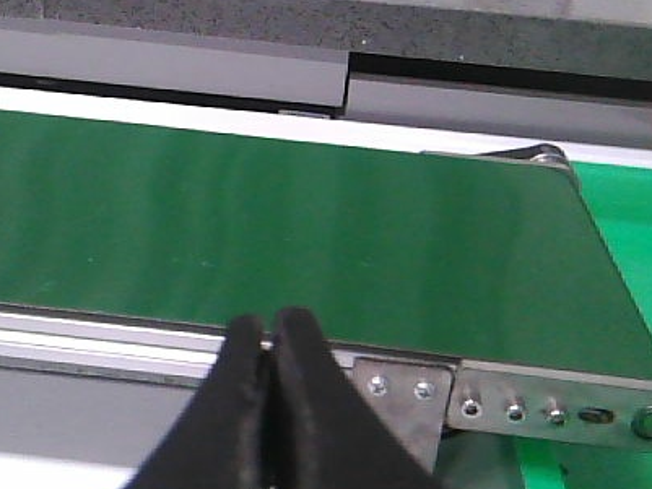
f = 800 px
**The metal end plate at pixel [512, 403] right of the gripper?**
Yes.

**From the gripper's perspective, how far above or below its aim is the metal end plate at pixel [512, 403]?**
102 mm down.

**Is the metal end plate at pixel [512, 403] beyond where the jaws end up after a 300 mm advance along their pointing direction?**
No.

